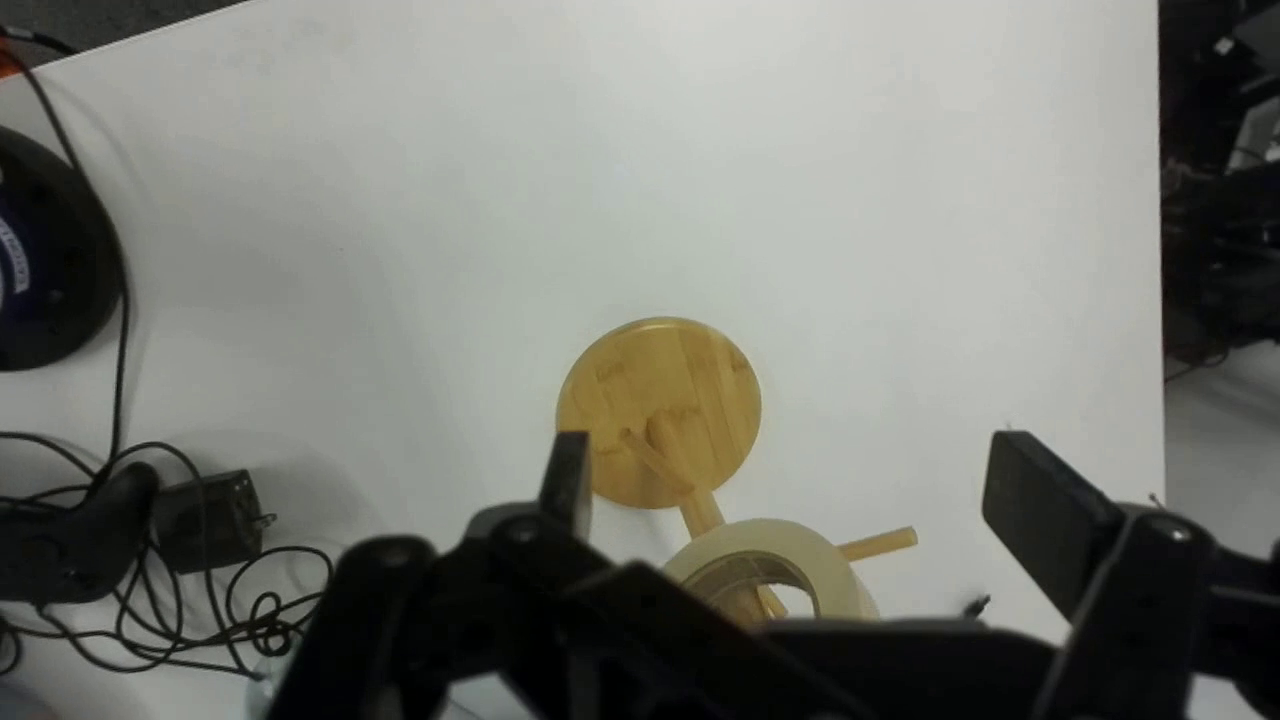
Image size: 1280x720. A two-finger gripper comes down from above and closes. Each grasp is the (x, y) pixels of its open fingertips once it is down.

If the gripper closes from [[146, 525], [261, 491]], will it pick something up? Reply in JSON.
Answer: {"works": true}

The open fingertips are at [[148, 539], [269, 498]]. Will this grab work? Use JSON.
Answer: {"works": true}

